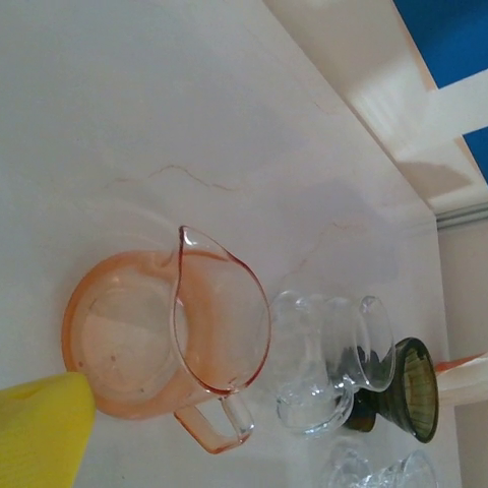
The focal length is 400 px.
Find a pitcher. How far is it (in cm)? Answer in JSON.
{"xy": [158, 350], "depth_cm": 27.2}
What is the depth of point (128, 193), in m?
0.280
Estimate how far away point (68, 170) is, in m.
0.248
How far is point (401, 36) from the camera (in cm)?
54.0
